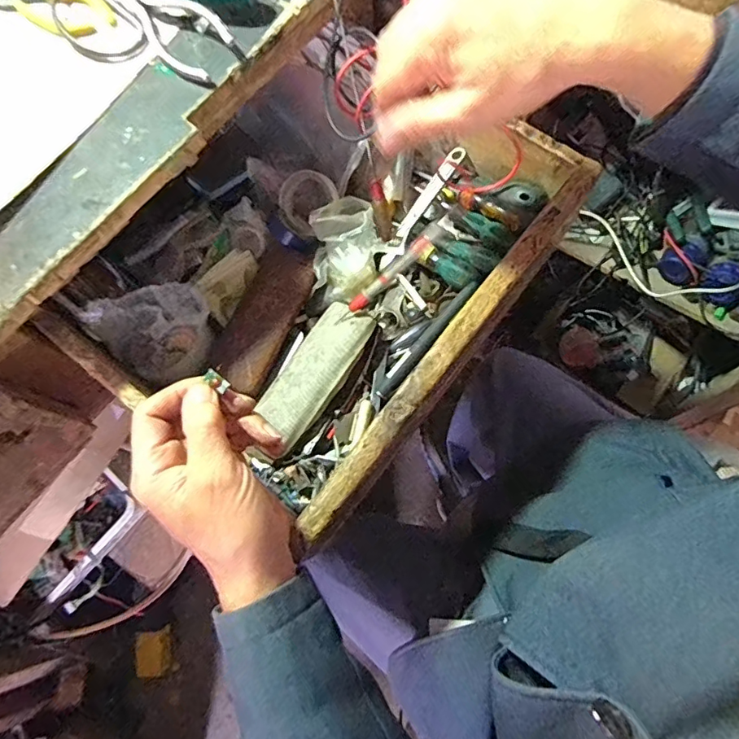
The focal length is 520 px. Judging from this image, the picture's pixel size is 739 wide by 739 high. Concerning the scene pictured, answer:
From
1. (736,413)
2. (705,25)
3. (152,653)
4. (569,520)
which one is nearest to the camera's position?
(705,25)

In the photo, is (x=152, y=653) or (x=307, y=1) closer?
(x=307, y=1)

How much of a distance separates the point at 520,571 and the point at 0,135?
53.7 cm

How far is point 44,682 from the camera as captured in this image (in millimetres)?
863

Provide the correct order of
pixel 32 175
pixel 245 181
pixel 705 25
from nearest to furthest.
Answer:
pixel 705 25 → pixel 32 175 → pixel 245 181

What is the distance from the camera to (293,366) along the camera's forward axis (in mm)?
467

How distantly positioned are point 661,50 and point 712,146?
0.07 m

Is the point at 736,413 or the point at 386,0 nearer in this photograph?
the point at 386,0

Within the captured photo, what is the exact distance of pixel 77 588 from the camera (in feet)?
2.62

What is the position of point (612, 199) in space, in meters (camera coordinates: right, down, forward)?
(0.341, -0.238, 0.724)

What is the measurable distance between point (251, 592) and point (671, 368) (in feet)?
2.63

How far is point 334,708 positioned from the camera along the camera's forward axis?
0.30 metres

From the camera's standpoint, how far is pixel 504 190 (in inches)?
19.25

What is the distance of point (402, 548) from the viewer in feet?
1.78

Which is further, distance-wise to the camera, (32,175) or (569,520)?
(569,520)

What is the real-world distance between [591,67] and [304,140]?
11.67 inches

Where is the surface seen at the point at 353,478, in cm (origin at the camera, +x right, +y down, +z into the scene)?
(-1.1, 7.7, 36.5)

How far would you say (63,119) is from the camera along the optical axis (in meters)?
0.37

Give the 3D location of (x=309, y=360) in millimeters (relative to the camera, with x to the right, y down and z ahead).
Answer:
(-54, -8, 463)

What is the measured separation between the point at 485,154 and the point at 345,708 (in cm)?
47.0

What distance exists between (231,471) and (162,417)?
0.06 metres

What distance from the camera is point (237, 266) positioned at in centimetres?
50.3

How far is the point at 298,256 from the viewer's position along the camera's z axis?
1.625ft
